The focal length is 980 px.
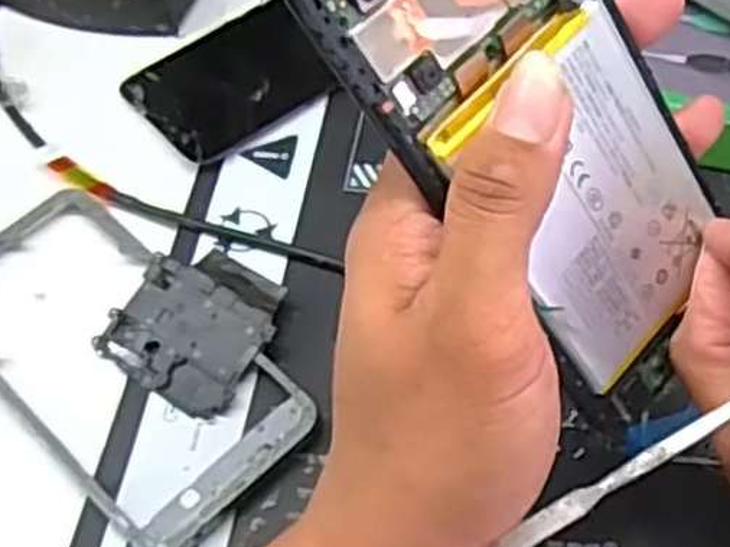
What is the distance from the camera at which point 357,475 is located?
0.788ft

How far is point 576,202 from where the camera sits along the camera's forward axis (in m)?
0.257

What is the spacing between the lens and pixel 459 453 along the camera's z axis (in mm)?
226

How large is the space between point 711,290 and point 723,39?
7.02 inches

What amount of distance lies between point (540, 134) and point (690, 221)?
74 millimetres

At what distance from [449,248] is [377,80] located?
0.136 ft

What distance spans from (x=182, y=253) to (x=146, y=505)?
0.108m

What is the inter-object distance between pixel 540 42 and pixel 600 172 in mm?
39

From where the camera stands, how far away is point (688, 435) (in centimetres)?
24.2

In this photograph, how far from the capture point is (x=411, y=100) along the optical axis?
231 millimetres

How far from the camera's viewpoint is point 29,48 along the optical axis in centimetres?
50.2

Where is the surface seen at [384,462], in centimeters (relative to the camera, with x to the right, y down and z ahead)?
(0.5, 4.5, 23.3)

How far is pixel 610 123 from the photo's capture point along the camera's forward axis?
0.844ft

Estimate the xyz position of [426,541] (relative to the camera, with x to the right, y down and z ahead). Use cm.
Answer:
(1.5, 6.5, 23.5)

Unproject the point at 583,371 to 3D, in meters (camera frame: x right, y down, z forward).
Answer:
(0.061, 0.027, 0.268)

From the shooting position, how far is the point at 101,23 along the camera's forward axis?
0.492m

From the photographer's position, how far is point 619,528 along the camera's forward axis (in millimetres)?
324
